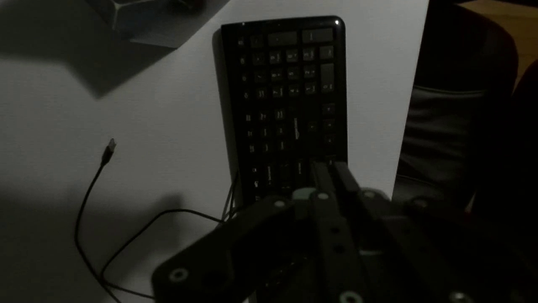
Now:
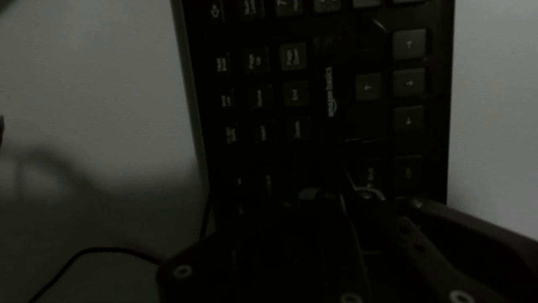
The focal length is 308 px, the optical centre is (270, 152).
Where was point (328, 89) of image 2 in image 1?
[295, 127]
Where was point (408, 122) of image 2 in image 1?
[329, 140]
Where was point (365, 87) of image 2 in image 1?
[311, 126]
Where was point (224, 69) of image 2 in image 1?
[249, 119]
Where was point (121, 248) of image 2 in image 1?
[183, 210]
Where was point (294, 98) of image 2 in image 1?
[280, 132]
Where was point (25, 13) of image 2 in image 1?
[136, 87]
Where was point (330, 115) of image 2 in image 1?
[296, 138]
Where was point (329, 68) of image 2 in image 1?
[295, 118]
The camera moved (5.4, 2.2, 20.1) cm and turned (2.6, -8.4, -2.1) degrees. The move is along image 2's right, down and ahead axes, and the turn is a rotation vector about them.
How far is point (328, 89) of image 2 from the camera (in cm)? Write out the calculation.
Match in image 1: (295, 127)
Lens distortion: small
Without the rotation = (295, 127) rotated by (-2.6, 8.4, 2.1) degrees = (342, 142)
Shift in y = 142 - 89 = 53 px
Pixels from centre = 142 - 152 = -10 px
Depth = (focal length · move down - pixels from centre · move ahead) / shift = (308 · 2.2 - (-10) · 20.1) / 53 = (677.6 - (-201)) / 53 = 878.6 / 53 = 16.6 cm
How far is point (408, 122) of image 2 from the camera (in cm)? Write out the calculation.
Match in image 1: (329, 140)
Lens distortion: small
Without the rotation = (329, 140) rotated by (-2.6, 8.4, 2.1) degrees = (378, 157)
Shift in y = 157 - 122 = 35 px
Pixels from centre = 157 - 152 = 5 px
Depth = (focal length · move down - pixels from centre · move ahead) / shift = (308 · 2.2 - 5 · 20.1) / 35 = (677.6 - 100.5) / 35 = 577.1 / 35 = 16.5 cm
